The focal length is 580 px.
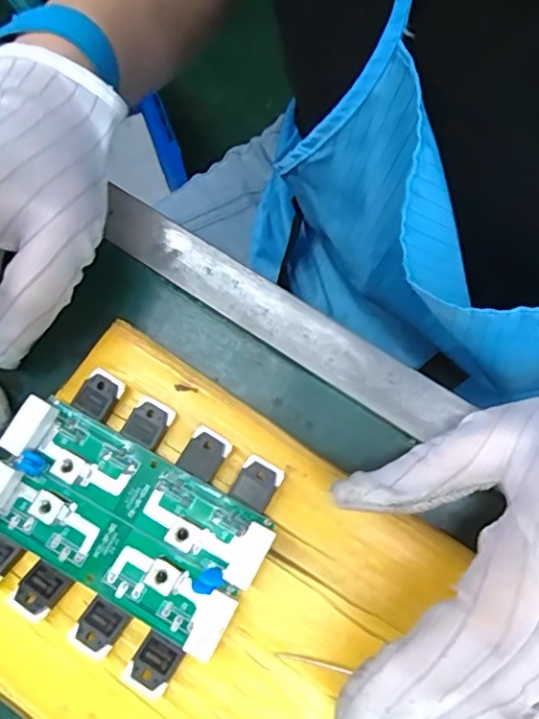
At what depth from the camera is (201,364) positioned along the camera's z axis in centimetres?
25.8

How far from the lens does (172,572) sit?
7.93 inches

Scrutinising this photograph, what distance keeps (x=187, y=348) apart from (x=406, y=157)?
0.120 metres

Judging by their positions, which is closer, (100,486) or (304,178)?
(100,486)

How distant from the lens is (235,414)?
235 millimetres

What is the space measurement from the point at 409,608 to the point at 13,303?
0.186 m

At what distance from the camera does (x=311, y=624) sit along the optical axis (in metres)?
0.207

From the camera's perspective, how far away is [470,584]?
6.16 inches

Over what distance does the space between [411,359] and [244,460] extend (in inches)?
7.62

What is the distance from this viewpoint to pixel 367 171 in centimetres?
23.9

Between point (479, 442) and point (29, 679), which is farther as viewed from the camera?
point (29, 679)

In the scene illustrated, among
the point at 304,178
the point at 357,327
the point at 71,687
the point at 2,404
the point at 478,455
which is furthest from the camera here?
the point at 357,327

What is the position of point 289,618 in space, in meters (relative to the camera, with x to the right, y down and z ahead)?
(0.007, 0.096, 0.209)

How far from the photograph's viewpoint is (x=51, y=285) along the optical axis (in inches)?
8.96

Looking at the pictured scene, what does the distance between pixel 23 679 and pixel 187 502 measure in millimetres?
88

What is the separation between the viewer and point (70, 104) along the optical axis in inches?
9.95

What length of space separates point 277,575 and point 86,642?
7.2 cm

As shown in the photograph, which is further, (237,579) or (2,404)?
(2,404)

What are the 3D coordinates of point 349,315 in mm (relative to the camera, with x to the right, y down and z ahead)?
(58, -31, 415)

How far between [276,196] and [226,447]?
0.268 m

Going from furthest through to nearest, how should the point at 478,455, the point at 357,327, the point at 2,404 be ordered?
the point at 357,327, the point at 2,404, the point at 478,455

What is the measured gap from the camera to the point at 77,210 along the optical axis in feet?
0.749

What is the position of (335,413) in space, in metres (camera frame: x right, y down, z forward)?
(0.028, 0.023, 0.246)
